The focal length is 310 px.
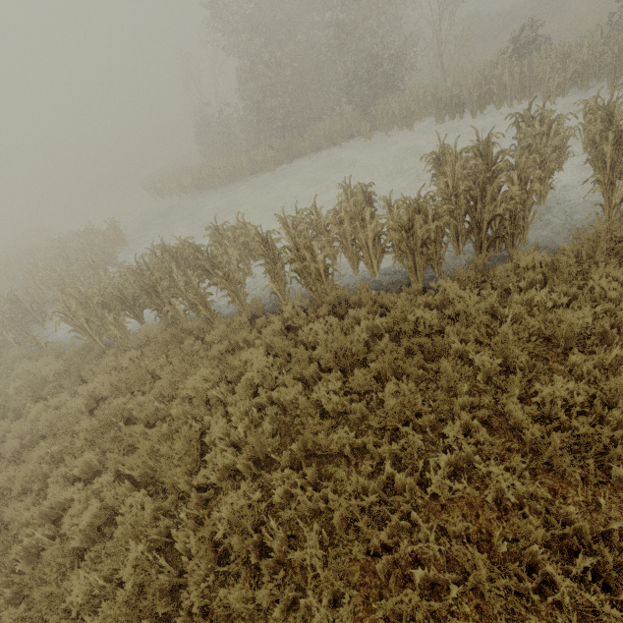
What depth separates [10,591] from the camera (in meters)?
4.47

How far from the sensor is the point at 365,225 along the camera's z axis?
7.13 metres

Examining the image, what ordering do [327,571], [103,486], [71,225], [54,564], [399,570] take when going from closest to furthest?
[399,570], [327,571], [54,564], [103,486], [71,225]

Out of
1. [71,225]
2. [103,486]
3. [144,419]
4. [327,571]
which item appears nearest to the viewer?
[327,571]

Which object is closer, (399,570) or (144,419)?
(399,570)

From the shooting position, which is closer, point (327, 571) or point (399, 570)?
point (399, 570)

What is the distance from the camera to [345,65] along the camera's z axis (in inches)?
813

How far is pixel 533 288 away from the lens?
538cm

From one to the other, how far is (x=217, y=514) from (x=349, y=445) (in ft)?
6.29

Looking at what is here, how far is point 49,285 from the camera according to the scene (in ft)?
43.4

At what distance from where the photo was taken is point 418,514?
3710mm

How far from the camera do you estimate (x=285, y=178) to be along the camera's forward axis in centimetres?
2054

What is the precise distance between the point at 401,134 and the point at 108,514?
21.2m

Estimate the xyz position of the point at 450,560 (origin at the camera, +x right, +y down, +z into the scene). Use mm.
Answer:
(1451, 2601, 3300)

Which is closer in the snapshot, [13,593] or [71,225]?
[13,593]

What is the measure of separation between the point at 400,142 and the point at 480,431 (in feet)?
57.1

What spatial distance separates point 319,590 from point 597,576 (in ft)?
8.54

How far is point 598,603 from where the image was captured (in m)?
2.66

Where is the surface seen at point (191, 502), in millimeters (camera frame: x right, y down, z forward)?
(-1746, 2767, 4558)

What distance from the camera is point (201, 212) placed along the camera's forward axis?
2115 cm

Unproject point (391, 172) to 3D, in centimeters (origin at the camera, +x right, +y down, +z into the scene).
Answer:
(359, -625, 1411)

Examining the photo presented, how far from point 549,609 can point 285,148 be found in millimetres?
24755

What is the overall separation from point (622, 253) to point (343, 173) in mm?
13479
